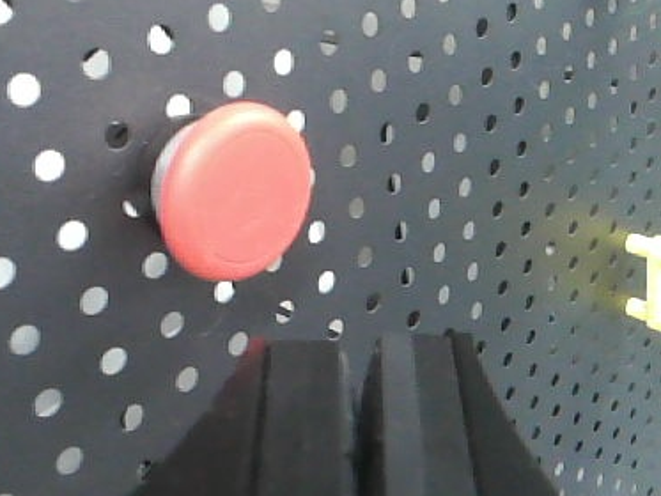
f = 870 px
Which of the point at (419,349) and the point at (6,11) is the camera farther from? the point at (6,11)
Which one is farther, camera-wise: the point at (456,181) or the red button at (231,190)? the point at (456,181)
Which is more close to camera, the point at (576,9) or the point at (153,247)? the point at (153,247)
What's the z-distance of the point at (452,179) from the camera? about 0.278 metres
Give me the direct distance from the point at (456,181) to the red button at (231,190). about 0.114 metres
How far away from the viewer does the point at (98,342) sit? about 0.198 metres
